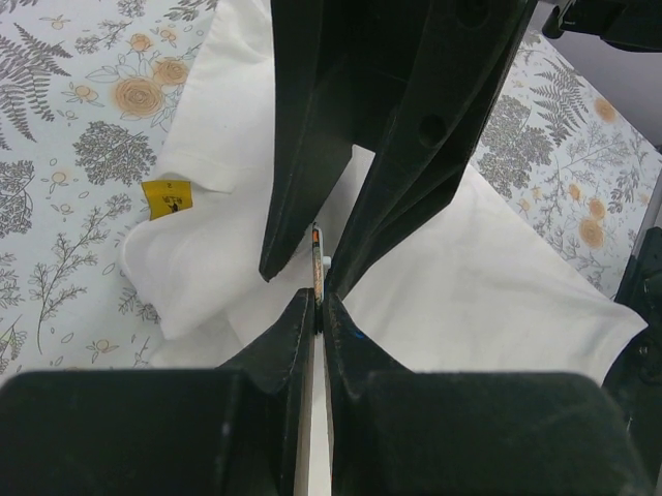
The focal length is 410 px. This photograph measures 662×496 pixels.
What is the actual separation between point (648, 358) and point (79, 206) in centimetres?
60.4

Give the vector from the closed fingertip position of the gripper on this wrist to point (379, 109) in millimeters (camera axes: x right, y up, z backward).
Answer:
(24, 75, -13)

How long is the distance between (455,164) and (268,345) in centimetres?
10.4

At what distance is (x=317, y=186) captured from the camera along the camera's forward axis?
0.17 meters

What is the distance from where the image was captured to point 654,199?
565 millimetres

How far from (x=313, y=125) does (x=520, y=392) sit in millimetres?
121

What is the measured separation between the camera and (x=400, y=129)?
0.405 feet

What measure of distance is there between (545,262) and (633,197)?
0.712 ft

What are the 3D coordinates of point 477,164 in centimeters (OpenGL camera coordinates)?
(17.8, 10.0, -46.7)

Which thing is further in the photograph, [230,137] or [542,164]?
[542,164]

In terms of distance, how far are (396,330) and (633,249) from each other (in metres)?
0.38

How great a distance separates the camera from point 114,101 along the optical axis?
0.34 m

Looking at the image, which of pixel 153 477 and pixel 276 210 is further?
pixel 276 210

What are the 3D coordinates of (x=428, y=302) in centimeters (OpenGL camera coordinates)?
(10.2, -4.8, -38.9)

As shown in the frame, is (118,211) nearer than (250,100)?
Yes

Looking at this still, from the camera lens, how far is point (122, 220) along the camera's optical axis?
1.042 ft

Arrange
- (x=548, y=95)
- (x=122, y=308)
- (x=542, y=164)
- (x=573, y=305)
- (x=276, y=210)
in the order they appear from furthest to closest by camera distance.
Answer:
(x=548, y=95)
(x=542, y=164)
(x=573, y=305)
(x=122, y=308)
(x=276, y=210)

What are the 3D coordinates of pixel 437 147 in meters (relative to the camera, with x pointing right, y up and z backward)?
(0.035, 0.032, -0.122)

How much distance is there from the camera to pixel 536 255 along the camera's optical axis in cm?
45.3

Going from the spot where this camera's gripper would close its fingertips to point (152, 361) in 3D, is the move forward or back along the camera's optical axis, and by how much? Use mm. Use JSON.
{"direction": "forward", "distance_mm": 148}

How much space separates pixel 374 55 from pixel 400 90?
0.02m

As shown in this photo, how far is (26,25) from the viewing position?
336 millimetres

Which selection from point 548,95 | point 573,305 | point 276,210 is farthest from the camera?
point 548,95

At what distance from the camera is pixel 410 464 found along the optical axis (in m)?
0.03

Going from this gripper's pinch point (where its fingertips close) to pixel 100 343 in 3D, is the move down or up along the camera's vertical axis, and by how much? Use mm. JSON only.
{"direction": "down", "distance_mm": 48}

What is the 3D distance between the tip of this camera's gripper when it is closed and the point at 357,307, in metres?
0.22

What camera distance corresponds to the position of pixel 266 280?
0.546 ft
